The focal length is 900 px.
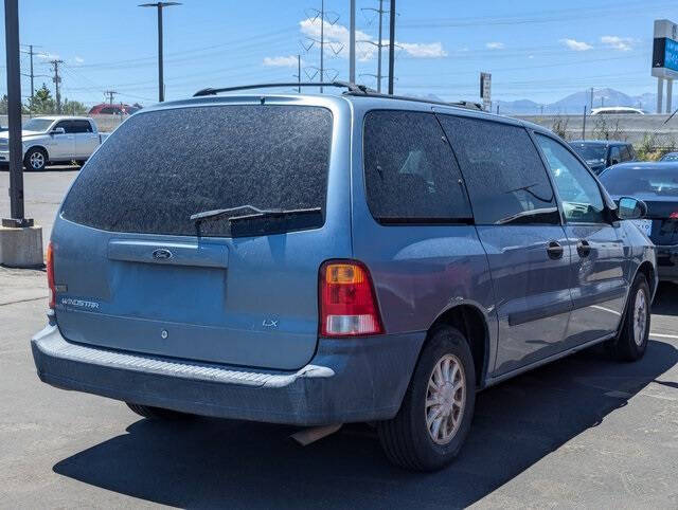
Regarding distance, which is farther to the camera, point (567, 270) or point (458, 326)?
point (567, 270)

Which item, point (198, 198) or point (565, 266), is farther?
point (565, 266)

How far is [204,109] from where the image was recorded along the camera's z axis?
178 inches

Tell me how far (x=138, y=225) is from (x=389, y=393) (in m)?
1.45

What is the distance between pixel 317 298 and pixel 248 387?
0.49m

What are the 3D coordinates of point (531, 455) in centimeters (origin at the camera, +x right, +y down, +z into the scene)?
(104, 109, 486)

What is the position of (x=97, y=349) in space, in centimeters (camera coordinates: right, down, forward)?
(-120, 47, 446)

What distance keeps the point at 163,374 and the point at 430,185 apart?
5.34 feet

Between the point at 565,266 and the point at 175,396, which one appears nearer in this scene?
the point at 175,396

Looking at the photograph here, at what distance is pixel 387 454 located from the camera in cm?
445

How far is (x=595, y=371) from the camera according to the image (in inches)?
267

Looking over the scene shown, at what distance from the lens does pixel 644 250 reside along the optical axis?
7.05m

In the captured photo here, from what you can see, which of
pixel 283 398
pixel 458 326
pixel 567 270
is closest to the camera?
pixel 283 398

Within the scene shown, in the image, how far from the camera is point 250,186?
13.5 ft

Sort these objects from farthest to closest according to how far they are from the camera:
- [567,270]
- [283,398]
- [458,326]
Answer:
1. [567,270]
2. [458,326]
3. [283,398]

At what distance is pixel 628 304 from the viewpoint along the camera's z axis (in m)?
6.91

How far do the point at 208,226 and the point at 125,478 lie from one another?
1.37 meters

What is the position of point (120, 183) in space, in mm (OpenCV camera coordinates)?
(-1098, -359, 4500)

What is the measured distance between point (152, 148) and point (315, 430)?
1611mm

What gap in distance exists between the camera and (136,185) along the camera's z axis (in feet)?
14.5

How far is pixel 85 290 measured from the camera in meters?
4.48

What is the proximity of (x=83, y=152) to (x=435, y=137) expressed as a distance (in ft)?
91.2

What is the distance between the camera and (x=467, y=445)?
4996mm
